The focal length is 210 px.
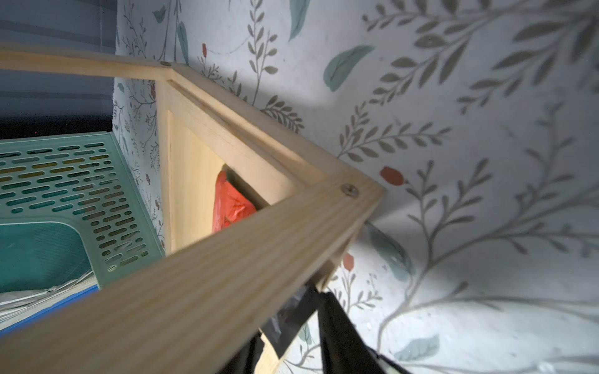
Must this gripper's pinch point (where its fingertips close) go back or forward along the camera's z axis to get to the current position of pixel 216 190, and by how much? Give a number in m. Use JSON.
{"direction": "forward", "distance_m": 0.033}

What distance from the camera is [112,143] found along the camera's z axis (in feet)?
1.281

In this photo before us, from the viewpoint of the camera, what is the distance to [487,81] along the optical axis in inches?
2.49

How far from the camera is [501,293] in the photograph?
0.240ft

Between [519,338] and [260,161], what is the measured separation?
0.115 meters

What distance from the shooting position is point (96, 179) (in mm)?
354

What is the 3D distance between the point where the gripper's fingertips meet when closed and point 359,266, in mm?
39

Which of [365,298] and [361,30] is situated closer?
[361,30]

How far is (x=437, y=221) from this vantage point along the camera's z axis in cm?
8.1

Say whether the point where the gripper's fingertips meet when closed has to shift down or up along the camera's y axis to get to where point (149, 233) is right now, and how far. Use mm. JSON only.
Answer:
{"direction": "down", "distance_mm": 30}

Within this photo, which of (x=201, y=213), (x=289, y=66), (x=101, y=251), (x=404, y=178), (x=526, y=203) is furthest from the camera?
(x=101, y=251)

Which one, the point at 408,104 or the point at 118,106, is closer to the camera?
the point at 408,104

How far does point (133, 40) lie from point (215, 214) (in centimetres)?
23.1

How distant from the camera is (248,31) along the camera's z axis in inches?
4.72

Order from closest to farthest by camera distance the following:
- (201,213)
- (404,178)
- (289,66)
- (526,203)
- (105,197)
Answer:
(526,203)
(404,178)
(289,66)
(201,213)
(105,197)

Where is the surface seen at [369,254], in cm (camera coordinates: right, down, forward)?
(3.9, 3.3, 10.4)

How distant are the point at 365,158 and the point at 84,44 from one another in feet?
1.326

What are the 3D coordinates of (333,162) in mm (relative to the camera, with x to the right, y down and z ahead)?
(20, -9, 97)

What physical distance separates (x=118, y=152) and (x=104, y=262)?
18.5cm

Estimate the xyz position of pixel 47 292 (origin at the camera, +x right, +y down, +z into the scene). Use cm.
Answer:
(-31.8, 13.5, 27.5)

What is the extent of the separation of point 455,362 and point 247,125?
5.41 inches

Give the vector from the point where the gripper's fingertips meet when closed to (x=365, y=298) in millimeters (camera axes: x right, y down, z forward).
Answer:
(39, 7, 16)

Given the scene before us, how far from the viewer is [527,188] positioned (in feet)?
0.207

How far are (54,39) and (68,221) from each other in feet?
0.759

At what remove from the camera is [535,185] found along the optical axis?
6.2 cm

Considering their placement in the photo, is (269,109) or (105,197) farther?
(105,197)

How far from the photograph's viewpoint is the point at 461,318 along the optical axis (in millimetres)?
83
